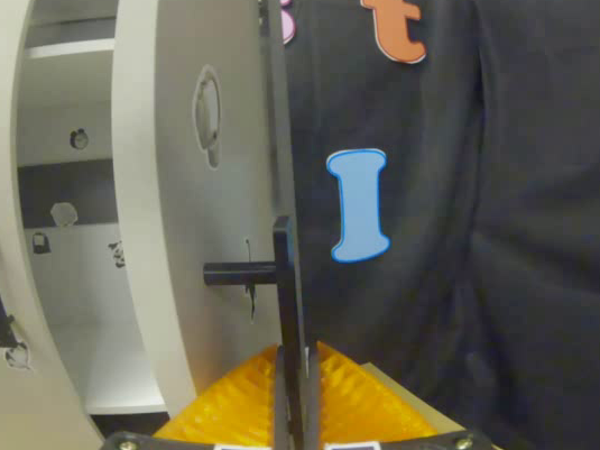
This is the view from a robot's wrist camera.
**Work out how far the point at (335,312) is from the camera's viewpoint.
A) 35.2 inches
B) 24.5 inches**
A

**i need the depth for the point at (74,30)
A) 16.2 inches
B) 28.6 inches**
A

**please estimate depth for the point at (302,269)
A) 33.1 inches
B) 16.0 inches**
A

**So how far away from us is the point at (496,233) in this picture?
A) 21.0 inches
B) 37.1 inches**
B

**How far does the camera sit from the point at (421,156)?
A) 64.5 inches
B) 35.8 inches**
B

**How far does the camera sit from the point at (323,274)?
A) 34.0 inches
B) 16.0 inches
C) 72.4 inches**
A

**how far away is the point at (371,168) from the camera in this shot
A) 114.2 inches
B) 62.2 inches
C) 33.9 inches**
C

